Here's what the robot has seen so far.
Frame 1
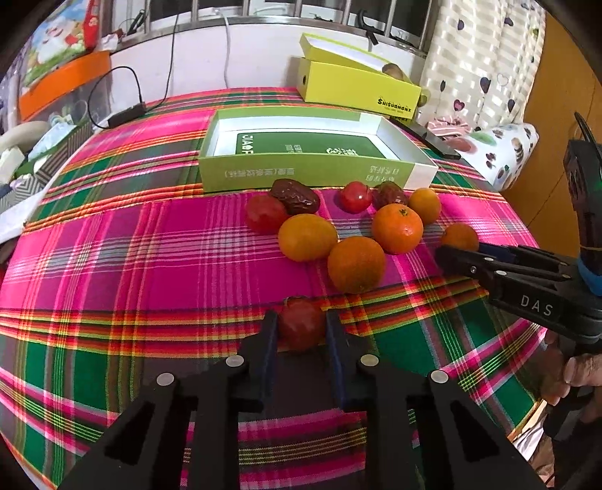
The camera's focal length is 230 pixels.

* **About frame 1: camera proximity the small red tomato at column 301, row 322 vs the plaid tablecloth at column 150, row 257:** the small red tomato
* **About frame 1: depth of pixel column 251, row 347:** 9 centimetres
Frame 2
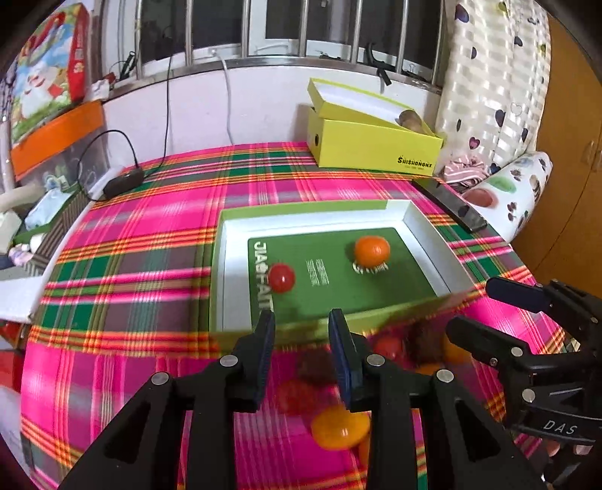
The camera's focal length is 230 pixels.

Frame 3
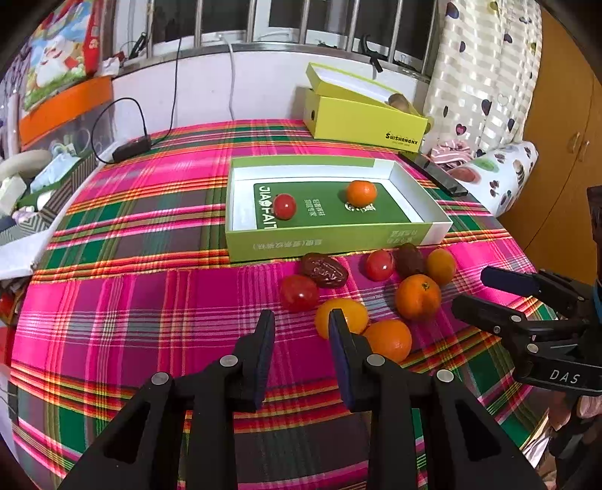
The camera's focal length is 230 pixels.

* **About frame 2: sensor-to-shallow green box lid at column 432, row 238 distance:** 25 centimetres
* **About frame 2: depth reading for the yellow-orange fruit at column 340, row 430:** 11 centimetres
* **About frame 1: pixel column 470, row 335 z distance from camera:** 13 centimetres
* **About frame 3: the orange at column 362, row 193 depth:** 26 centimetres
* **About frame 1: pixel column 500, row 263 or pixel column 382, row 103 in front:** pixel column 500, row 263
